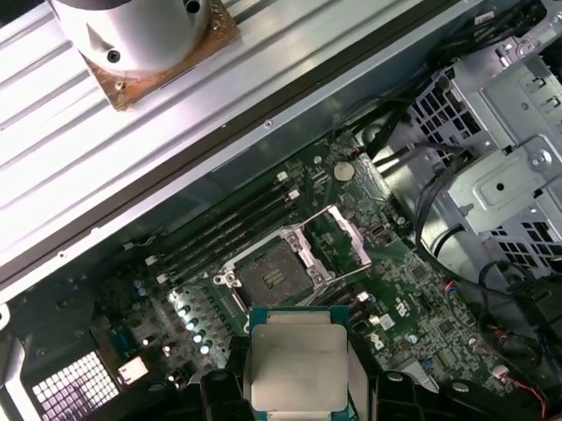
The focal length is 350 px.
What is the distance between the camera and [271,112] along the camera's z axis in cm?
19.6

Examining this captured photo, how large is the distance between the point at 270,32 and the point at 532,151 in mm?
276

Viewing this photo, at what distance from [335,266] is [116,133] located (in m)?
0.269

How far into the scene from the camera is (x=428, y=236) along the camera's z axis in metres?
0.354

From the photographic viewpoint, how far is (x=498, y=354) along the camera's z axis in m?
0.332

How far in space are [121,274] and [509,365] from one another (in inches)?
15.21

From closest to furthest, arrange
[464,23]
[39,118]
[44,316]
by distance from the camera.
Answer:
[44,316] → [464,23] → [39,118]

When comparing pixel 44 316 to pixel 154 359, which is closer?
pixel 44 316

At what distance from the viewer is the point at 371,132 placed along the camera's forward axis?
364 millimetres

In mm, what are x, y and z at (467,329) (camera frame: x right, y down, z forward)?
(183, 112, 335)

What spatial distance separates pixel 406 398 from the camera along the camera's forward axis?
3.85 inches

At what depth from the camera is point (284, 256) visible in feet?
1.107

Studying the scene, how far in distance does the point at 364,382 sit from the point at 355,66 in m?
0.163

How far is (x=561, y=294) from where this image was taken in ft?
0.858

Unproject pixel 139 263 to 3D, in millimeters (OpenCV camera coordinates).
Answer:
(-138, 49, 342)

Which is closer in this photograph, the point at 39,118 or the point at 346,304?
the point at 346,304

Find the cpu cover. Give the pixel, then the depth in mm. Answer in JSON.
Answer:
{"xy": [341, 239], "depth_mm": 342}

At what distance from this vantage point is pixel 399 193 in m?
0.357
